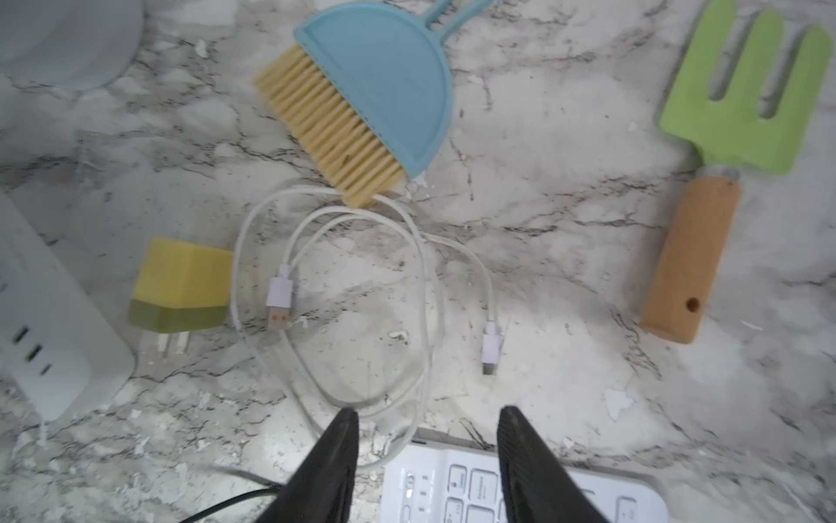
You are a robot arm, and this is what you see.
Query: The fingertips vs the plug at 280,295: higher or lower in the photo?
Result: Lower.
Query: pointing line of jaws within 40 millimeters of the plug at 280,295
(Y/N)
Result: N.
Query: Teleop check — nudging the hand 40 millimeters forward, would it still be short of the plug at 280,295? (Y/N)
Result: Y.
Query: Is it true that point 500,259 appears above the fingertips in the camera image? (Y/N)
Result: Y.
